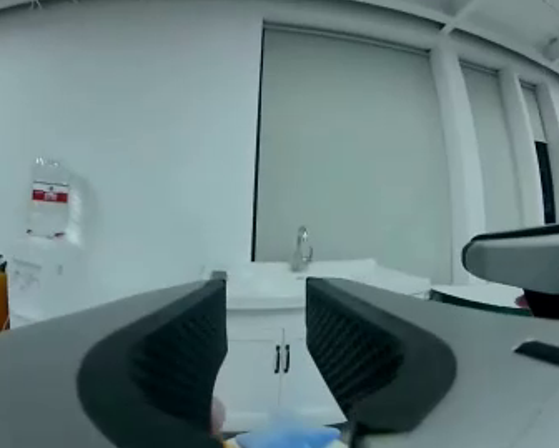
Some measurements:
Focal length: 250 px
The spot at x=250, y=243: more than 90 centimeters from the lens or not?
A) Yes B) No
A)
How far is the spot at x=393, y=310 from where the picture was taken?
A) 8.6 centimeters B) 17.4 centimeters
A)
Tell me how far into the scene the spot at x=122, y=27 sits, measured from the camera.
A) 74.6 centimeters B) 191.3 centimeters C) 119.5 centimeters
C)
